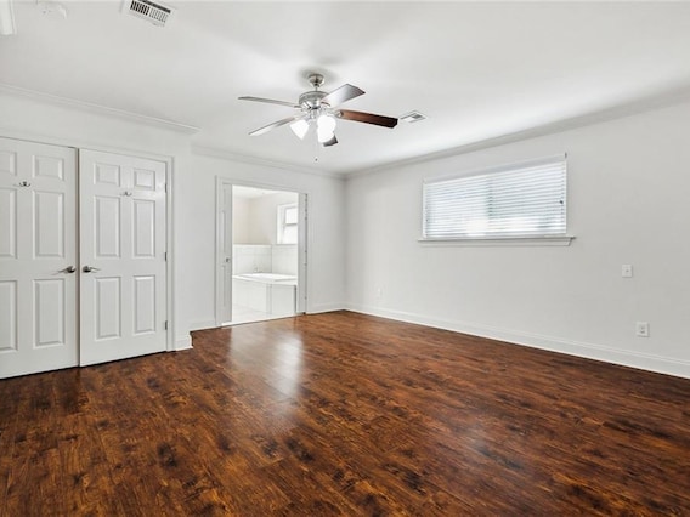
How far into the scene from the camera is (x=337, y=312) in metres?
6.64

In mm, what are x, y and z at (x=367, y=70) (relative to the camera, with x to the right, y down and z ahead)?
(168, -1431, 2860)

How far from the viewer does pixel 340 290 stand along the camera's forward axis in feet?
22.7

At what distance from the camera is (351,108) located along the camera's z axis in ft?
12.0

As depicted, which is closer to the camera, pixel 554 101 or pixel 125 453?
pixel 125 453

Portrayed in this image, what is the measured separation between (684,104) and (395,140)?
2696 mm

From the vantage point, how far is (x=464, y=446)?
7.20ft

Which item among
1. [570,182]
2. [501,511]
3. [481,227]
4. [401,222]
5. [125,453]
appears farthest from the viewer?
[401,222]

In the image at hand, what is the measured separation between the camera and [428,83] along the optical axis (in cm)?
309

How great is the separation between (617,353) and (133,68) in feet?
16.6

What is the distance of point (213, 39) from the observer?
241cm

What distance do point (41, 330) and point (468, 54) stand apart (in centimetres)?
422

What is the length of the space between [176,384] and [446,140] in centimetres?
403

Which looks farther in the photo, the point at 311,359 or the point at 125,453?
the point at 311,359

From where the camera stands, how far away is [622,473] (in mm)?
1951

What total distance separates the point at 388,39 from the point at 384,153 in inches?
115

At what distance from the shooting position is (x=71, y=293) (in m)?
3.44

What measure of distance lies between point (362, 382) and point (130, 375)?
2.08 metres

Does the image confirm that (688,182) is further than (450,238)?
No

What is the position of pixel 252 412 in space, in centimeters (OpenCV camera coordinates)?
(-65, 107, 259)

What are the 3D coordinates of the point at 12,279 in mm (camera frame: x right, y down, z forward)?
(-2882, 184, 3129)

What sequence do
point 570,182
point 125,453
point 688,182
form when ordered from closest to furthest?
point 125,453 < point 688,182 < point 570,182

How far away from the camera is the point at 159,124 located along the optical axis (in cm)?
390
